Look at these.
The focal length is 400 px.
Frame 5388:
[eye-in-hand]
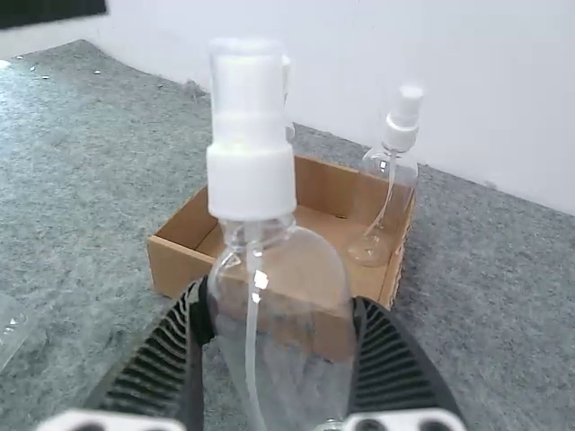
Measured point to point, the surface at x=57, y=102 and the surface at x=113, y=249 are 297 mm apart.
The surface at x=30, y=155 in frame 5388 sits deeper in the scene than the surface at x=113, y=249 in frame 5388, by 92 mm.
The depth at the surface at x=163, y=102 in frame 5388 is 537 mm.
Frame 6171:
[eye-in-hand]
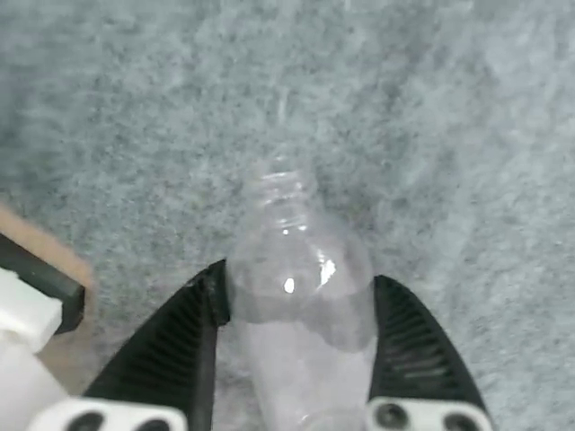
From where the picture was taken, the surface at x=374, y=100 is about 121 mm away.
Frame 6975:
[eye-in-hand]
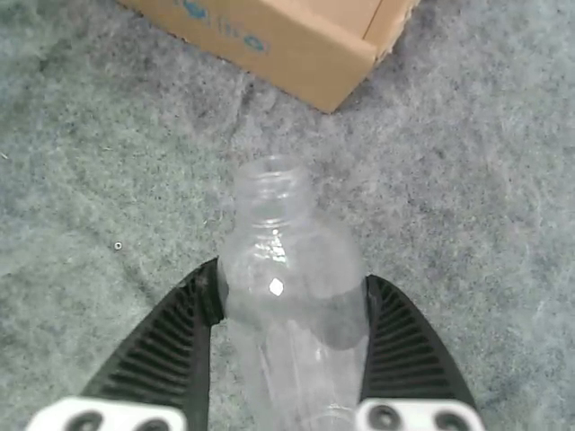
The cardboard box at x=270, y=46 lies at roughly 143 mm from the camera.
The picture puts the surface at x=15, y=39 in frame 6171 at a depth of 111 mm.
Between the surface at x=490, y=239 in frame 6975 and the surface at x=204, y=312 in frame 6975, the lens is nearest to the surface at x=204, y=312 in frame 6975.
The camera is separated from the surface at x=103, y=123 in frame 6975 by 164 mm.
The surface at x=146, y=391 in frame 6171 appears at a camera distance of 83 mm.
